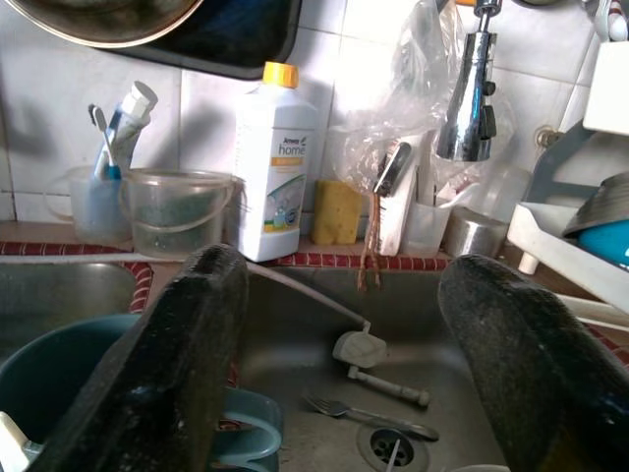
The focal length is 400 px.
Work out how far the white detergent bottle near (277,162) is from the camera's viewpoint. approximately 450 millimeters
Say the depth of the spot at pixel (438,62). approximately 404 millimeters
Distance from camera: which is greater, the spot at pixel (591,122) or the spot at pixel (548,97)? the spot at pixel (548,97)
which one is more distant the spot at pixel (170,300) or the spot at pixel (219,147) the spot at pixel (219,147)
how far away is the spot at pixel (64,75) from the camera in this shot approximately 452 millimeters
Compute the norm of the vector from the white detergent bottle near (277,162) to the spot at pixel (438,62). approximately 201 millimeters
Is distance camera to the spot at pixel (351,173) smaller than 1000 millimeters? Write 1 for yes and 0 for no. 1
